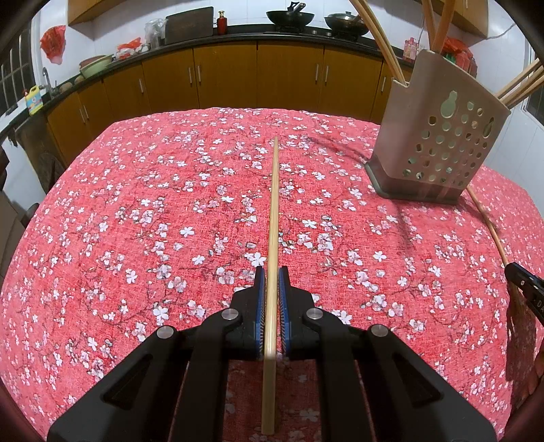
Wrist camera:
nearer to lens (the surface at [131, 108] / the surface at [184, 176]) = surface at [184, 176]
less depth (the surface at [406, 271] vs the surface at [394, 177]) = surface at [406, 271]
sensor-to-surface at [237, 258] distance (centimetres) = 13.9
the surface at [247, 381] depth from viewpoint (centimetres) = 9.0
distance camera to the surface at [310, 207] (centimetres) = 17.1
